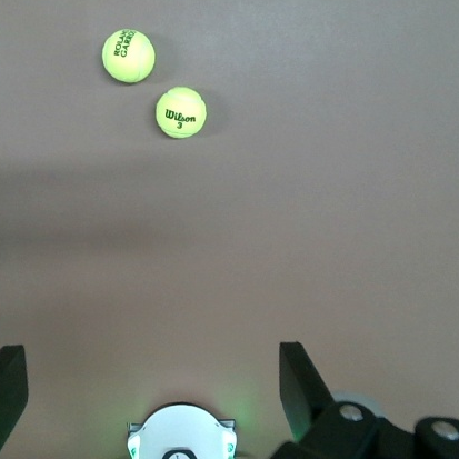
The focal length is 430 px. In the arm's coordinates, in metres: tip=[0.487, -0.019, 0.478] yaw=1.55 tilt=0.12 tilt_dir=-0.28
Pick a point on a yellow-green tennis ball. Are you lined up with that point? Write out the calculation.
Yellow-green tennis ball: pixel (128, 50)
Where the gripper would land: (180, 160)
Gap right in the image ~ -0.062 m
Gap up in the image ~ 0.148 m
Image right, in the arm's axes = (cos(yaw), sin(yaw)) = (cos(1.55), sin(1.55)) = (0.021, 1.000)
Image up, in the arm's axes = (-sin(yaw), cos(yaw)) = (-1.000, 0.021)
Move = gap right * image right + gap up * image up = -0.062 * (0.021, 1.000) + 0.148 * (-1.000, 0.021) = (-0.149, -0.059) m
Goal = tip + move = (0.487, -0.019) + (-0.149, -0.059) = (0.338, -0.078) m
Distance to move = sqrt((-0.149)**2 + (-0.059)**2) = 0.160 m
Lined up (within 0.02 m)? 0.160 >= 0.02, so no
